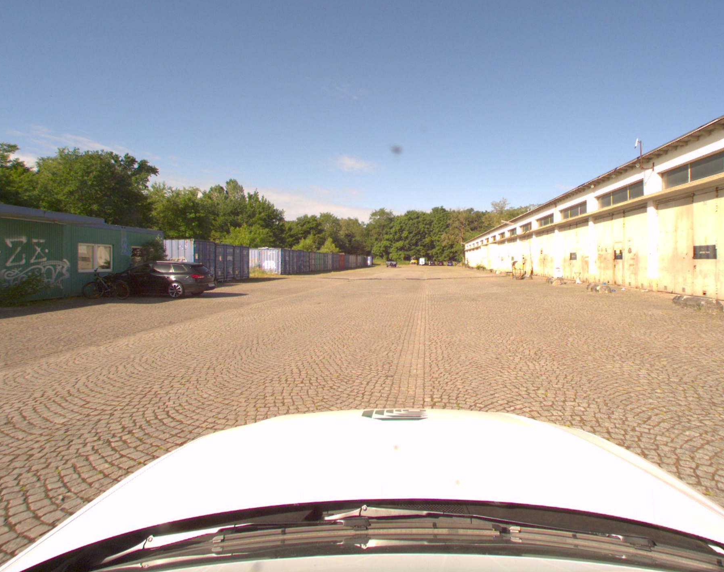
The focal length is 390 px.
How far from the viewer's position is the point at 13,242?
13.8 meters

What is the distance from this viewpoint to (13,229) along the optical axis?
45.2ft

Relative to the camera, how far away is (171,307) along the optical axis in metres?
13.2

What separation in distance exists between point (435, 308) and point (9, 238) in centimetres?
1405

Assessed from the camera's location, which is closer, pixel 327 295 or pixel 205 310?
pixel 205 310

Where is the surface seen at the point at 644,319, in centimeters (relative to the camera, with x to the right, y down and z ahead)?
(674, 78, 895)

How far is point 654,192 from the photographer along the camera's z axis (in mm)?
15012

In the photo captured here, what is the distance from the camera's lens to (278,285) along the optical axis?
24798 millimetres

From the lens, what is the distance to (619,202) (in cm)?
1831

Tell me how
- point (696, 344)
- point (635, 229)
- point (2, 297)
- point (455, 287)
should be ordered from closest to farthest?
point (696, 344) < point (2, 297) < point (635, 229) < point (455, 287)

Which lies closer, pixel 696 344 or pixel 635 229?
pixel 696 344

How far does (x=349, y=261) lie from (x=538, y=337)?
2674 inches

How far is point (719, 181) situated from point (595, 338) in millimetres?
9352

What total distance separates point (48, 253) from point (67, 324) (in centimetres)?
733

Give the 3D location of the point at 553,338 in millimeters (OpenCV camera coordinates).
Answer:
(3589, 951, 7126)

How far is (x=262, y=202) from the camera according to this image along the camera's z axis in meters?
80.6

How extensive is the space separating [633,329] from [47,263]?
1849 cm

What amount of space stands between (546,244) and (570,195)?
6536 millimetres

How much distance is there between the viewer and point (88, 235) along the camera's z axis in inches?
660

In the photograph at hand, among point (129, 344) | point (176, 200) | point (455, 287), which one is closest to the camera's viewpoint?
point (129, 344)

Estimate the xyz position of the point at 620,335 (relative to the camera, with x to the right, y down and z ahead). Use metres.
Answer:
(4.92, 0.92, 7.19)

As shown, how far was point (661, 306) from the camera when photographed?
10.7 m

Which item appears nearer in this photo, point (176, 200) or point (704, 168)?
point (704, 168)
